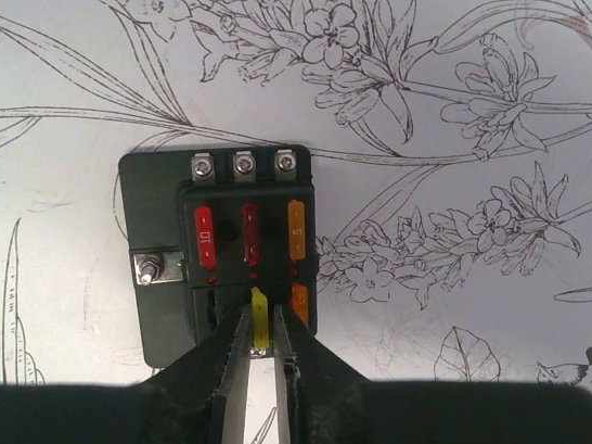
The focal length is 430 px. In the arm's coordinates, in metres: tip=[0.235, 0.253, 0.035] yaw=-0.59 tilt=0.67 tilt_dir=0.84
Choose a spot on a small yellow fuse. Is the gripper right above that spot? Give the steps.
Small yellow fuse: at (259, 303)
Going straight down, the gripper lands at: (252, 314)
Error right in the picture ≈ 0.002 m
Error up in the picture ≈ 0.004 m
Picture right, in the arm's axes = (cos(yaw), sin(yaw)) = (cos(-0.59), sin(-0.59)) = (0.831, -0.556)
Picture up, in the arm's axes = (-sin(yaw), cos(yaw)) = (0.556, 0.831)
Move = error right × picture right + error up × picture up = 0.002 × (0.831, -0.556) + 0.004 × (0.556, 0.831) = (0.004, 0.002) m
New position = tip + move = (0.235, 0.253) + (0.004, 0.002) = (0.239, 0.255) m
Distance to move = √(0.004² + 0.002²) = 0.004 m
Lined up (within 0.02 m)? 0.004 < 0.02, so yes
